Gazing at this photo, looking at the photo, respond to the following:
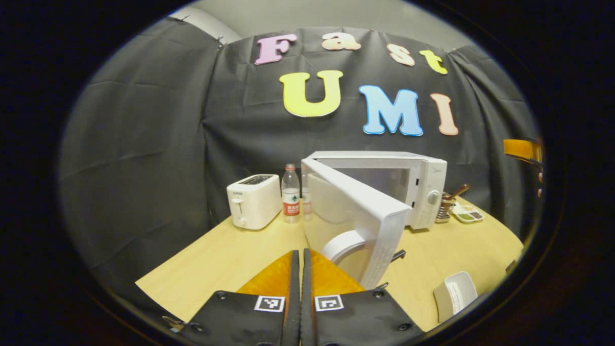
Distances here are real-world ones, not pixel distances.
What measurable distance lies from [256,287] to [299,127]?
31.94 inches

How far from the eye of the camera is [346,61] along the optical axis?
734 millimetres

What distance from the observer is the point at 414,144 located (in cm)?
74.2

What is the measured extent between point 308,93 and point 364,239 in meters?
0.861

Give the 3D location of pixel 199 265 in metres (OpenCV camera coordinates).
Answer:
(-0.296, 0.290, 0.306)

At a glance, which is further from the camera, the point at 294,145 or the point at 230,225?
the point at 294,145

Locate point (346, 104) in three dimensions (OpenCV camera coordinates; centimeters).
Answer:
(20.6, -40.9, 77.2)

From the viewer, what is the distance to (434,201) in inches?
15.50

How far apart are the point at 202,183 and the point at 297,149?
2.000 ft

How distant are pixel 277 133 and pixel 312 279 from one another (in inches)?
31.92

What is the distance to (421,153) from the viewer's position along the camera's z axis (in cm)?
74.1

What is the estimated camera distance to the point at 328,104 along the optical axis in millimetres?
778

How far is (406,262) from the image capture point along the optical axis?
0.312 meters

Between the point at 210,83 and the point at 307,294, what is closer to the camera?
the point at 307,294

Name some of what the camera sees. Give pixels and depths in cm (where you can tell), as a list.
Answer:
- water bottle (291,192)
- utensil holder (446,205)
- white toaster (253,199): 50.9 cm
- small dish (467,214)
- white microwave (422,188): 40.3 cm
- white tray (453,295)

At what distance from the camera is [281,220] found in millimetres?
618

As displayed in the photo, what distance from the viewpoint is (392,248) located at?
0.128 meters

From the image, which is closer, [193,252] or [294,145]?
[193,252]
